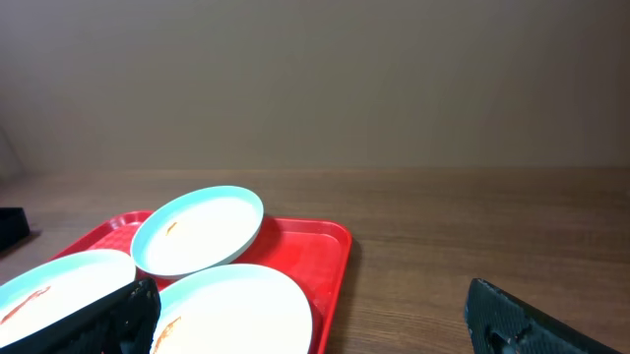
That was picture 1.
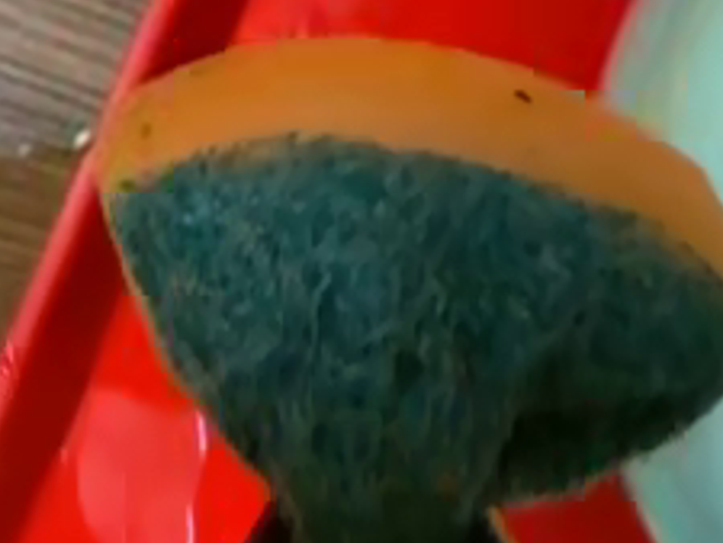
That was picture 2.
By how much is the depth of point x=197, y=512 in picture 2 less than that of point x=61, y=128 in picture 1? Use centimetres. 59.8
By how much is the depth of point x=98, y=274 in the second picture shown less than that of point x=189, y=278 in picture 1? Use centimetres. 17.9
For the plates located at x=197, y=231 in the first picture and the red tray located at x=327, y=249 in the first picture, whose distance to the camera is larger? plates
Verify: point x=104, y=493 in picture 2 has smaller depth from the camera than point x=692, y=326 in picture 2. Nope.
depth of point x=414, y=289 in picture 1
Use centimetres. 32.4
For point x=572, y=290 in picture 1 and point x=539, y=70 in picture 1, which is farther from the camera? point x=539, y=70 in picture 1
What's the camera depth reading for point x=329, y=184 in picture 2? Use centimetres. 7.4
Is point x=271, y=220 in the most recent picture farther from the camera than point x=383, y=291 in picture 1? Nope.
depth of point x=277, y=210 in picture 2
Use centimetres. 7.5
